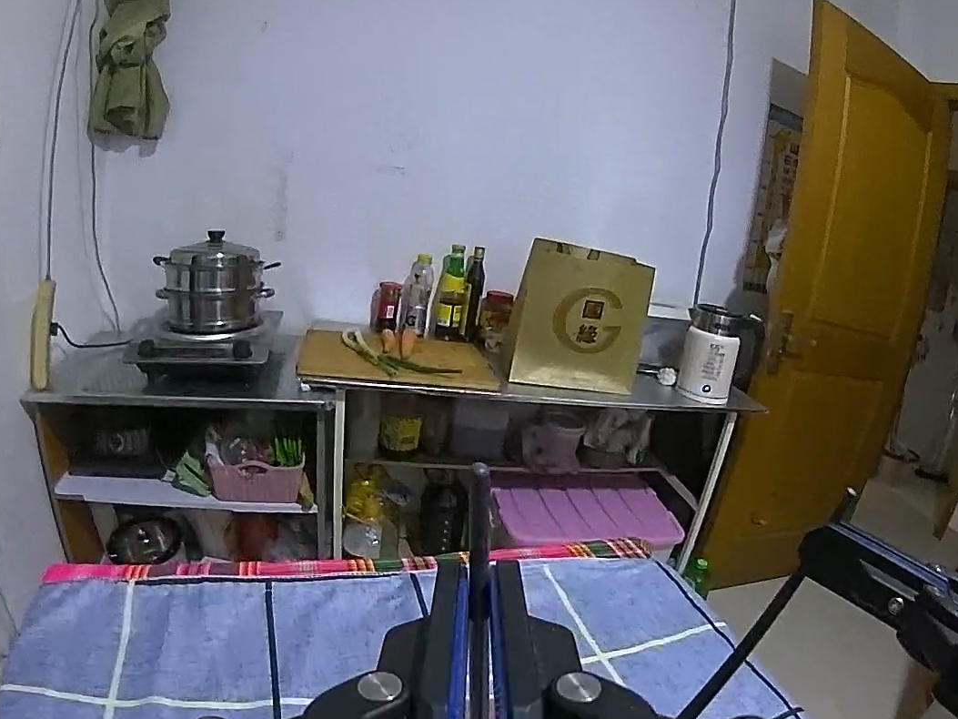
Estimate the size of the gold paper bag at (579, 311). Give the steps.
Real size ≈ 32.1 cm
Opposite edges: (564, 387), (592, 248)
Apparent size = √((592 − 564)² + (387 − 248)²) = 142 px
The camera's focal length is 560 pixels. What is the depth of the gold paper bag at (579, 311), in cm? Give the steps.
Distance from the camera = focal length × real size / apparent size = 560 × 32.1 / 142 = 126.6 cm
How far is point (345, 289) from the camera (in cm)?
149.8
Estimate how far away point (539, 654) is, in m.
0.09
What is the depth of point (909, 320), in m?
1.54
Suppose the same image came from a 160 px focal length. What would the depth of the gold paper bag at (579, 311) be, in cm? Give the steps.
Distance from the camera = focal length × real size / apparent size = 160 × 32.1 / 142 = 36.2 cm
